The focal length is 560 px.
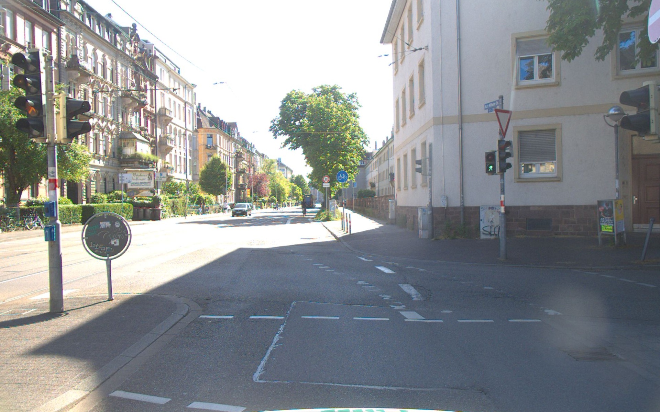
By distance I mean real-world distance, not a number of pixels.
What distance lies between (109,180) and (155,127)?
55.7ft

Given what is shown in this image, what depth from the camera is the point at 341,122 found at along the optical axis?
48.6 meters

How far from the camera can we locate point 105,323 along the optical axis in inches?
274

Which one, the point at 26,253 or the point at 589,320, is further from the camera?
the point at 26,253

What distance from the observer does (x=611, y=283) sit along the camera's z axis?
9.81m

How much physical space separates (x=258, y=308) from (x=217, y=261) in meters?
6.87

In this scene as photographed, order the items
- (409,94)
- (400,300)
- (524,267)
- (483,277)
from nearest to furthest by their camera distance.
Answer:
(400,300), (483,277), (524,267), (409,94)

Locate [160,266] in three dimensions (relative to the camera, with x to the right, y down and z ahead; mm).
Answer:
(-4241, 1485, 13480)

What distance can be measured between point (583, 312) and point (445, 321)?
2.05m

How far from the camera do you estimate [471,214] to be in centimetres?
1933

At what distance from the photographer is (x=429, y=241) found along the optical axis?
1918cm

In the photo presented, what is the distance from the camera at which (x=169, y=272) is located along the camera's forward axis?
12.3 meters

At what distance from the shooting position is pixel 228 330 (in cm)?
682

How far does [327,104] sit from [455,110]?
100 feet

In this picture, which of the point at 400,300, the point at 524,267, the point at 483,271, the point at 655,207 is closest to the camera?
the point at 400,300

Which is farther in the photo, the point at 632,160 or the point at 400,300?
the point at 632,160

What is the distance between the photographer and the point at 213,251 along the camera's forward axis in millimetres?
17752

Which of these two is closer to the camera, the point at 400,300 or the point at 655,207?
the point at 400,300

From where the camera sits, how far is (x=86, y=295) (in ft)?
29.6

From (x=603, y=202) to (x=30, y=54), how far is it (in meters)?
14.3

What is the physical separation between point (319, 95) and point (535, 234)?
43.1 metres

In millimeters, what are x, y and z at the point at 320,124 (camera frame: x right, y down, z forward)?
(-1315, -6583, 48801)

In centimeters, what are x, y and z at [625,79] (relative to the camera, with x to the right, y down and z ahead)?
(909, -370, 1741)
